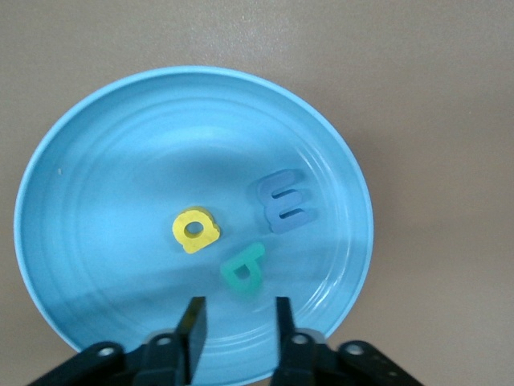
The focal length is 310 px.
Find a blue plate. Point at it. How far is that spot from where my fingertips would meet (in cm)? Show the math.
Where the fingertips would meet: pixel (239, 314), depth ≈ 16.4 cm
Blue plate: pixel (72, 162), depth ≈ 16.3 cm
Forward = object depth − fingertip depth = 16.3 − 16.4 = -0.1 cm
Right of the fingertips ≈ -8.8 cm
Down from the fingertips ≈ -8.0 cm
Total distance = √(forward² + right² + down²) = √((-0.1)² + (-8.8)² + (-8.0)²) = 11.9 cm
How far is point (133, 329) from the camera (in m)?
0.197
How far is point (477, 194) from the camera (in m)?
0.215
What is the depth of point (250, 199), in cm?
18.9
